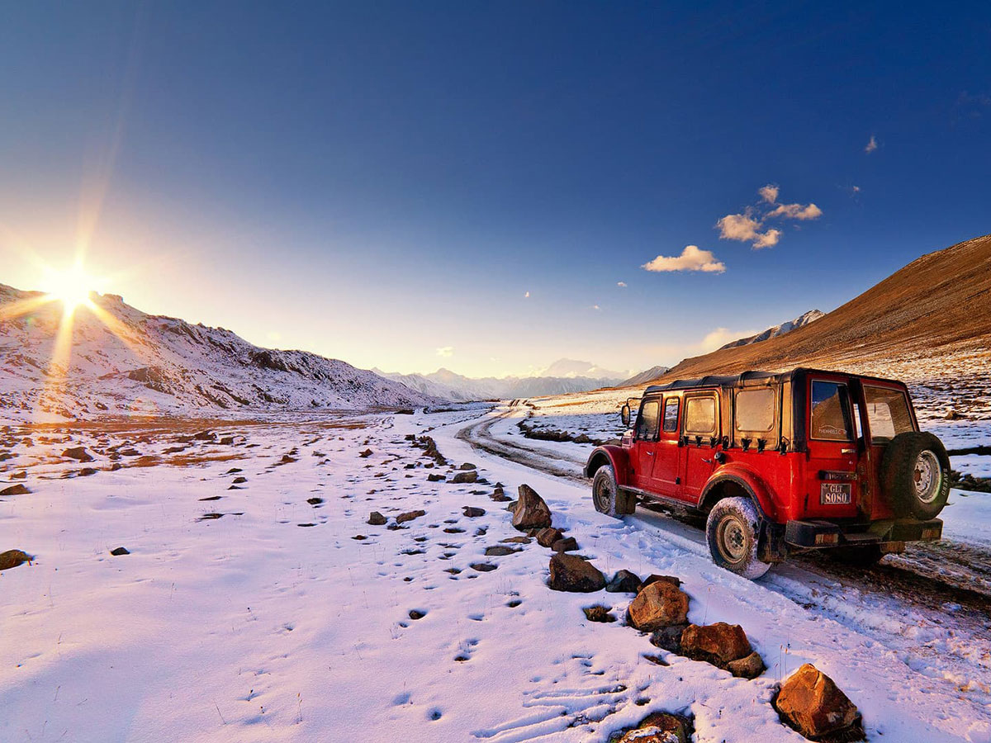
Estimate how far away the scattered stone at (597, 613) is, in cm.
463.3
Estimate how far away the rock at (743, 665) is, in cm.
358.4
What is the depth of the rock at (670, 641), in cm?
409.0
